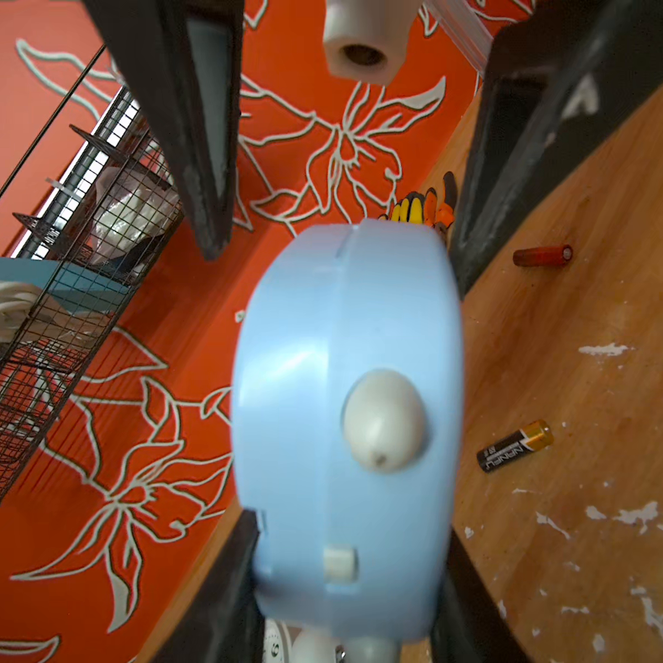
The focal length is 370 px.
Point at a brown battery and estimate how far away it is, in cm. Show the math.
Pixel: (546, 256)
Opposite edges: (512, 259), (572, 254)
Apparent size = sqrt((572 - 512)^2 + (259 - 254)^2) = 60 px
Actual size ≈ 4.6 cm
Depth = focal length * actual size / apparent size = 370 * 4.6 / 60 = 28.4 cm
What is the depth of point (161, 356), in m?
0.55
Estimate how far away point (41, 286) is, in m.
0.36
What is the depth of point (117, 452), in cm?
54.3
